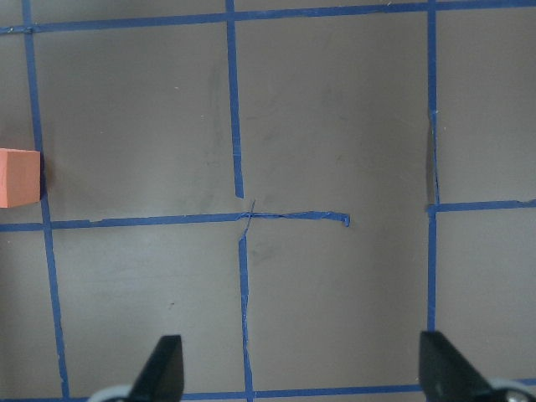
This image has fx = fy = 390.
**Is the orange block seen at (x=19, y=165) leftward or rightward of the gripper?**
The orange block seen at (x=19, y=165)? left.

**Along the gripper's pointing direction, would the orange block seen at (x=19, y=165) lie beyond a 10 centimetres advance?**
yes

